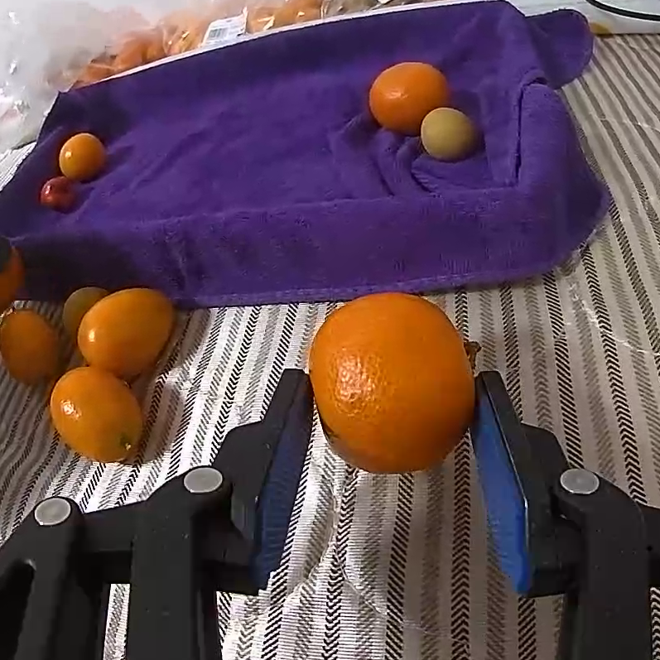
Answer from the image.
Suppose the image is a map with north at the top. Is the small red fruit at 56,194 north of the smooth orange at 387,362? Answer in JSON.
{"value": "yes"}

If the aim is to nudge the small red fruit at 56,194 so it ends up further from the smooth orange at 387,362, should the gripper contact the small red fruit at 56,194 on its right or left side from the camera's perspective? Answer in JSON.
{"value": "right"}

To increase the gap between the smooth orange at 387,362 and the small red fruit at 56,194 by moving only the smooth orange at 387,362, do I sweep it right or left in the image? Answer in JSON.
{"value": "right"}

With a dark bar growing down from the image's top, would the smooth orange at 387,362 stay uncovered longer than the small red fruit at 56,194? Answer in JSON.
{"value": "yes"}

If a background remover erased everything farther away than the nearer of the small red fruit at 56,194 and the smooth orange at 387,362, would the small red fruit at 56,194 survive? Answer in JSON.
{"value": "no"}

